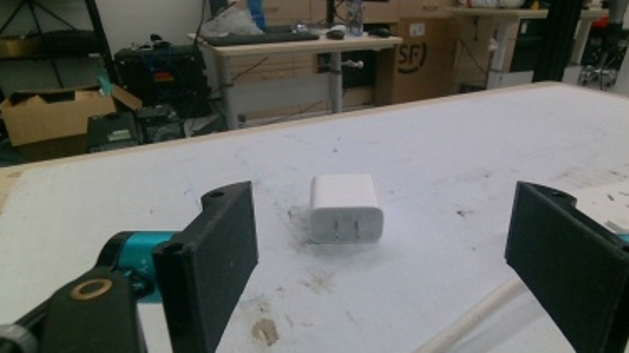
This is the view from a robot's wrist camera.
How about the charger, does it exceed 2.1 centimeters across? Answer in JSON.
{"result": true}

